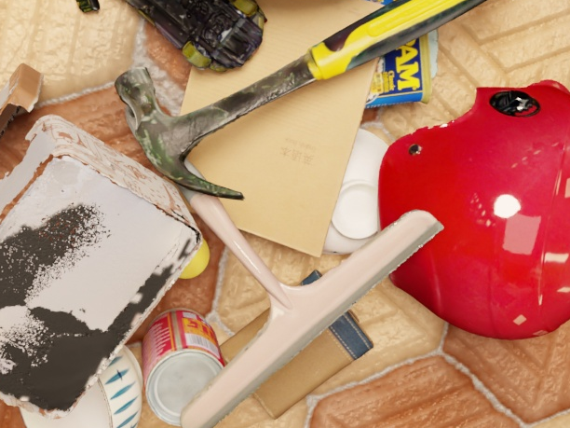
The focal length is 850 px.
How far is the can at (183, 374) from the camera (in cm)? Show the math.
Opposite edges: (179, 308), (179, 425)
Real span ~ 9.8 cm
Span in the image = 425 - 308 = 117 px
Depth = focal length * real span / span in the image = 850 * 9.8 / 117 = 71.2 cm
